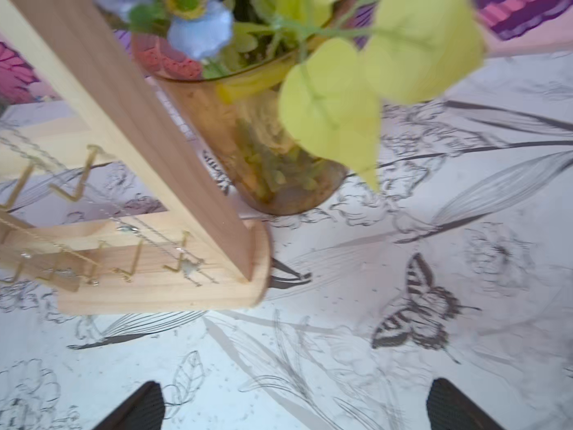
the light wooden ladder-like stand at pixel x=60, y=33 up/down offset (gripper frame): 10.5 centimeters up.
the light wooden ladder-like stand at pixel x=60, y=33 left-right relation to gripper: Left.
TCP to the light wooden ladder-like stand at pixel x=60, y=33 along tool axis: 5.2 centimeters.
